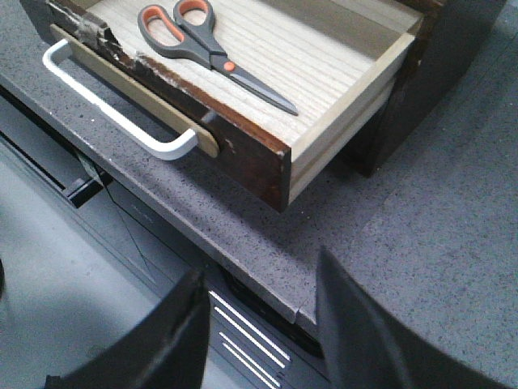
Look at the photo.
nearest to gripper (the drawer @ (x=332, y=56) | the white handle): the white handle
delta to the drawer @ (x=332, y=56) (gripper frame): right: 67mm / up: 52mm / forward: 301mm
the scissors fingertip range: 311mm
